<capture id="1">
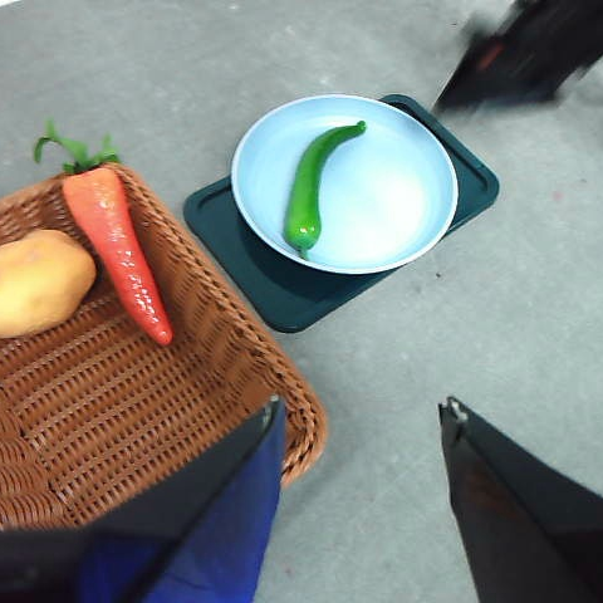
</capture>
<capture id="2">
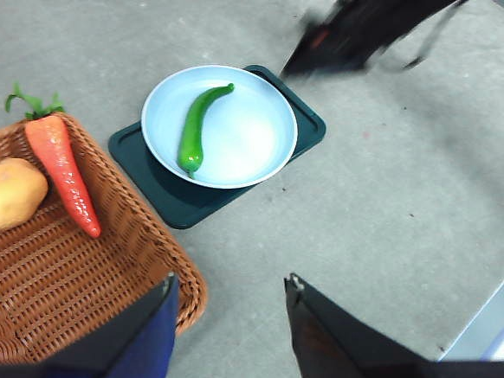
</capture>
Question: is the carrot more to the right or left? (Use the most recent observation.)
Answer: Left.

